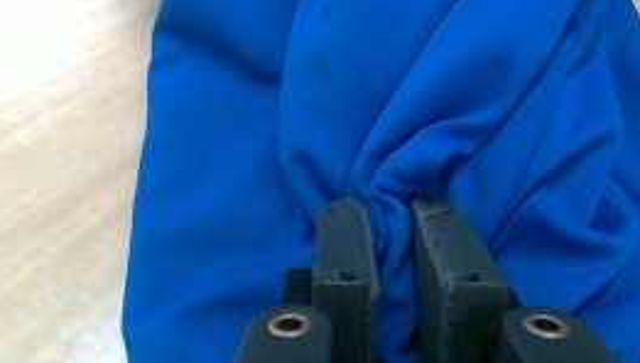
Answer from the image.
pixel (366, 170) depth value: 10.4cm
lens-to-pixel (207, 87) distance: 12.5cm
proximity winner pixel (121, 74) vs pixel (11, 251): Pixel (11, 251)
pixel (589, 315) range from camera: 9.2cm
